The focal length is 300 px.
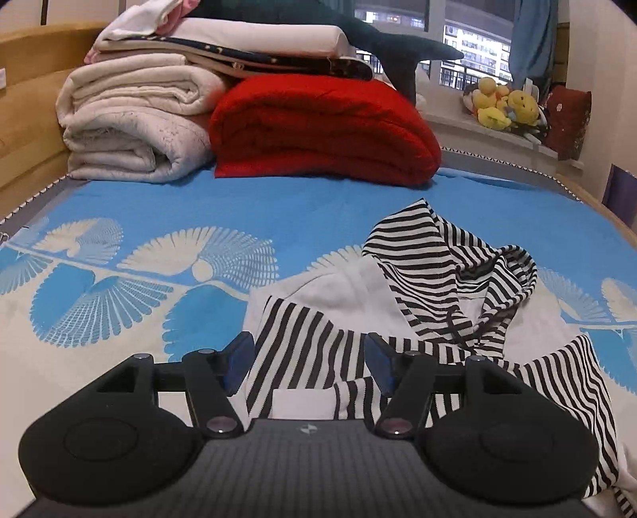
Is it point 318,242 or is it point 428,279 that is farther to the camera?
point 318,242

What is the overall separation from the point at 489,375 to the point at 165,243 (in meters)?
0.502

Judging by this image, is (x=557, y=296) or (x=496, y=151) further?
(x=496, y=151)

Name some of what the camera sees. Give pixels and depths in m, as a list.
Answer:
- folded red blanket (318, 131): 0.628 m

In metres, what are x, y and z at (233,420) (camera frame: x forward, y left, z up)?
(0.060, 0.018, -0.036)

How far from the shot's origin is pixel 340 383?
267 mm

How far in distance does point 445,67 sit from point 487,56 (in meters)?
0.354

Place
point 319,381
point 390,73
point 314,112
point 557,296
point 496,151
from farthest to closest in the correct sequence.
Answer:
point 496,151
point 390,73
point 314,112
point 557,296
point 319,381

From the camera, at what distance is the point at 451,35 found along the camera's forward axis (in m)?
1.363

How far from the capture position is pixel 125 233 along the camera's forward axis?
0.487 meters

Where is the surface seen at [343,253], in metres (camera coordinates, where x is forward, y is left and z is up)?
(0.455, -0.050, 0.019)

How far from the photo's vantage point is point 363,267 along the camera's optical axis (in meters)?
0.368

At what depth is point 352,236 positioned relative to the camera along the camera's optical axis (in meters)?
0.498

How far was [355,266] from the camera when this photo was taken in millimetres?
372

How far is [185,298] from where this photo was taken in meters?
0.360

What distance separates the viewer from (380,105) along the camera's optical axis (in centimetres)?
58.0

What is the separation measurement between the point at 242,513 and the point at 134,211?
672 millimetres

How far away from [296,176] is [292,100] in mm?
197
